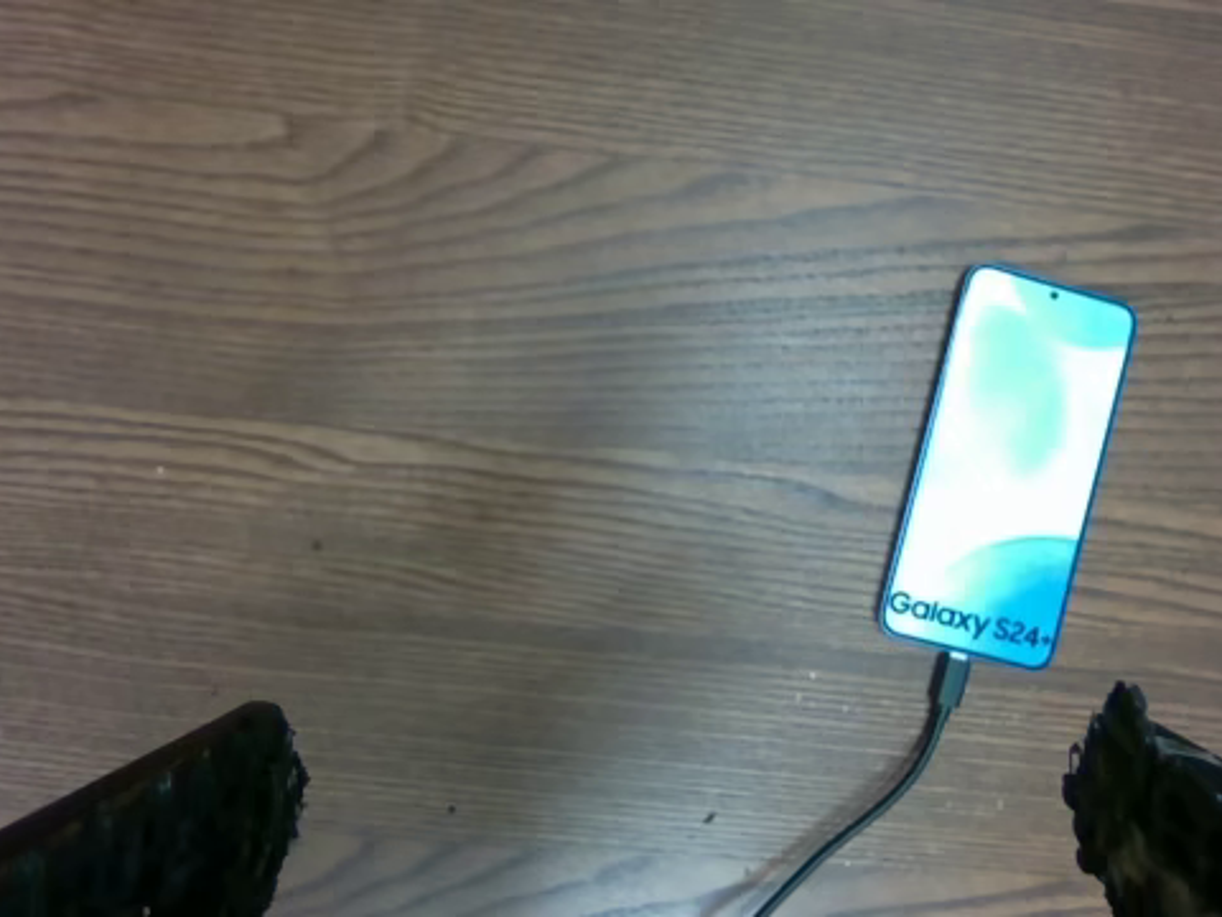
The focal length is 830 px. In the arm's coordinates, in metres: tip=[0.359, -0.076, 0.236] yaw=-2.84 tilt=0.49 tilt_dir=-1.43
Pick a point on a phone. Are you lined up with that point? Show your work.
Phone: pixel (1037, 352)
Spot straight below the gripper: (647, 561)
Offset right in the picture ≈ 0.159 m
Offset up in the picture ≈ 0.088 m
Picture right, in the arm's axes = (cos(yaw), sin(yaw)) = (cos(-2.84), sin(-2.84)) = (-0.955, -0.297)
Picture up, in the arm's axes = (-sin(yaw), cos(yaw)) = (0.297, -0.955)
Move = offset right · picture right + offset up · picture up = 0.159 · (-0.955, -0.297) + 0.088 · (0.297, -0.955) = (-0.126, -0.131) m
New position = tip + move = (0.359, -0.076) + (-0.126, -0.131) = (0.233, -0.207) m
Distance to move = √((-0.126)² + (-0.131)²) = 0.182 m
Lined up (within 0.02 m)? 0.182 ≥ 0.02, so no
